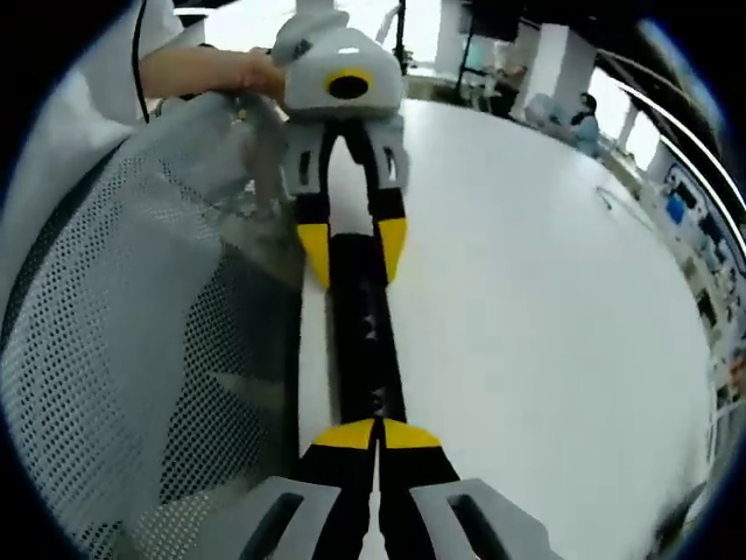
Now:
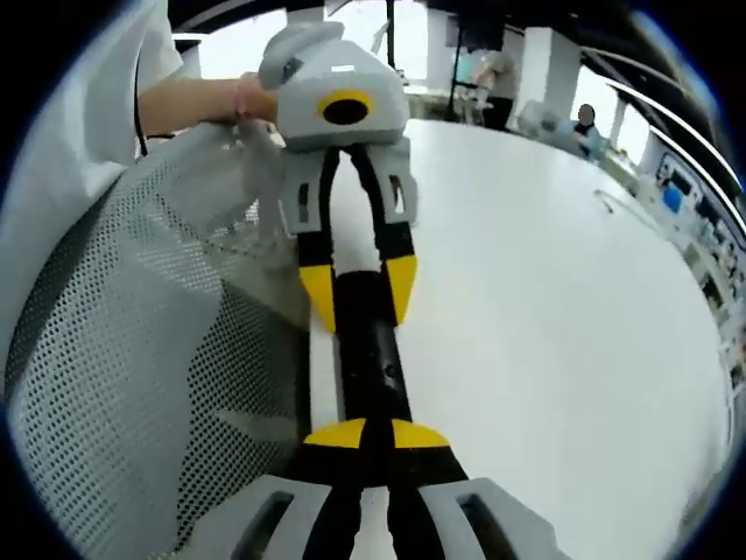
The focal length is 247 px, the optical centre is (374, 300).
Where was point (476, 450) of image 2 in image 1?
[457, 416]
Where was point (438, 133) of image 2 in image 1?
[443, 115]
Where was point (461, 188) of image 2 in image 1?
[460, 169]
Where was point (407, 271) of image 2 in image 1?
[398, 232]
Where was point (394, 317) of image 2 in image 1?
[385, 276]
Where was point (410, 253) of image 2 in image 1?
[401, 216]
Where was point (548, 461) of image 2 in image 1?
[528, 436]
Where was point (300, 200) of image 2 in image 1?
[301, 165]
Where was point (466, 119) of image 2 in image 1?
[473, 105]
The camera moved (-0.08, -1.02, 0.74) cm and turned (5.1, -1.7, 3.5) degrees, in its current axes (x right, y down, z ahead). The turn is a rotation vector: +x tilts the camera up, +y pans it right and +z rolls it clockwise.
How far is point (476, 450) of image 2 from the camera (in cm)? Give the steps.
Same point in image 1: (457, 416)
Lens distortion: too large to triangulate
Depth ≈ 12.3 cm
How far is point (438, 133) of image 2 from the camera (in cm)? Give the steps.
Same point in image 1: (443, 115)
Lens distortion: too large to triangulate
Depth ≈ 49.7 cm
